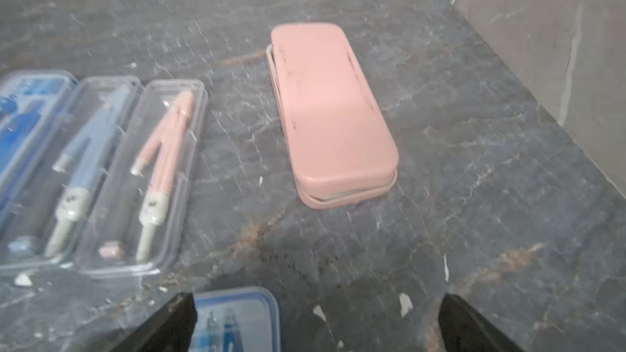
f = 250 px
Input: Is the pink case more than 0.05 meters in width? (yes/no)
Output: yes
Input: Distance of the pink case from the lens in m? Answer in a sentence.
Output: Relative to the camera, the pink case sits at a depth of 0.183 meters.
